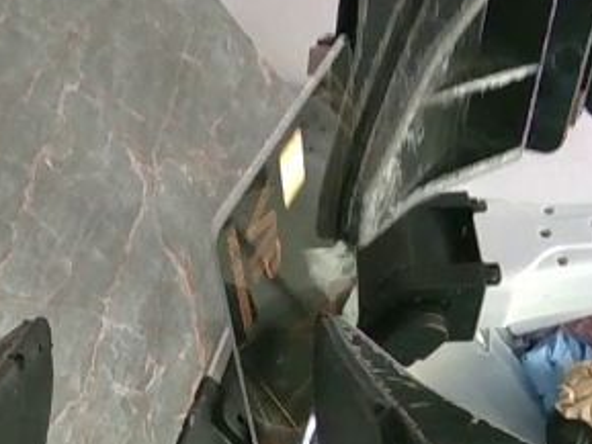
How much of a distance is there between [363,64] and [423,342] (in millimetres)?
296

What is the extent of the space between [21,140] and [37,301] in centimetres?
9.4

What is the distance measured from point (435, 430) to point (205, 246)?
44.1cm

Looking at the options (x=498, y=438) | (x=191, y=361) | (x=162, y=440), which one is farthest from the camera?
(x=191, y=361)

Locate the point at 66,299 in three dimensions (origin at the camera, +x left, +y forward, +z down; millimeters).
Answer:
(119, 405, 40)

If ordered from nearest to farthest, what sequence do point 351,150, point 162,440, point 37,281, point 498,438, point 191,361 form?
point 498,438 < point 351,150 < point 37,281 < point 162,440 < point 191,361

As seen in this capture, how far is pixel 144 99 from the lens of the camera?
1.755 ft

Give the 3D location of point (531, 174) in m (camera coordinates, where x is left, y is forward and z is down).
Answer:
(-0.202, 0.731, -0.041)

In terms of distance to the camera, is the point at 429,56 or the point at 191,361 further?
the point at 191,361

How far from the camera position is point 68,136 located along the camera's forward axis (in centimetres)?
45.8

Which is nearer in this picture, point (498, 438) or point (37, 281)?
point (498, 438)

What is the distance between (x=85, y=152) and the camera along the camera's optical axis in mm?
464

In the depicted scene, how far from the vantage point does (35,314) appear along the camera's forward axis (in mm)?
385

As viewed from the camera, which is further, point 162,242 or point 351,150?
point 162,242

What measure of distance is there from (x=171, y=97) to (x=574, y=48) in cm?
38.4

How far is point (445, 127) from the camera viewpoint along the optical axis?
202 millimetres

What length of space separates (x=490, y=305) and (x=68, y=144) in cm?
25.3

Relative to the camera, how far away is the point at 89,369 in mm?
399

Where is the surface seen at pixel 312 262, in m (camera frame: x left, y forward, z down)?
(-0.003, 0.158, 0.008)

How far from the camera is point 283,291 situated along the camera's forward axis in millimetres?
147

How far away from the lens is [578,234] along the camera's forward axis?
0.46 metres

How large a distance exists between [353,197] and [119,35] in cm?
41.5

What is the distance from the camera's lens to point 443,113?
0.651 ft
